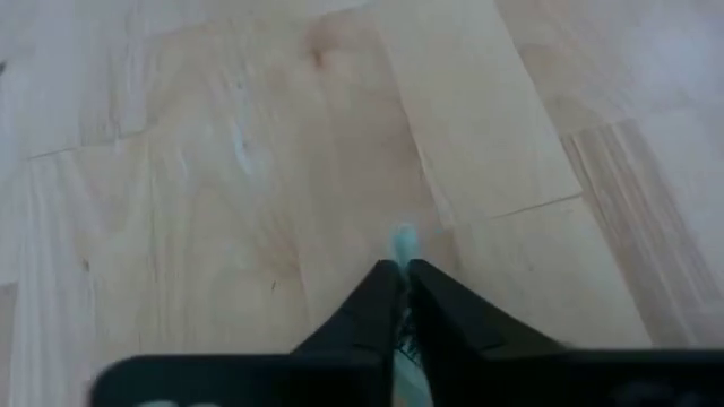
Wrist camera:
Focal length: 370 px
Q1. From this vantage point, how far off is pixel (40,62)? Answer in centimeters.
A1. 14.9 cm.

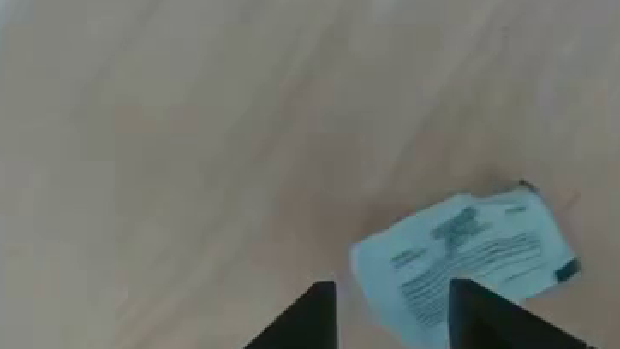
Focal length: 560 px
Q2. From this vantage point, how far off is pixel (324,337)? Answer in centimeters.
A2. 8.0 cm.

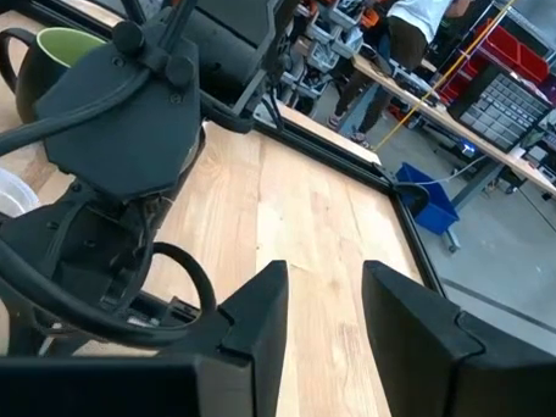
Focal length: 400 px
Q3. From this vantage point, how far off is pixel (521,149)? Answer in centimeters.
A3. 264.3 cm.

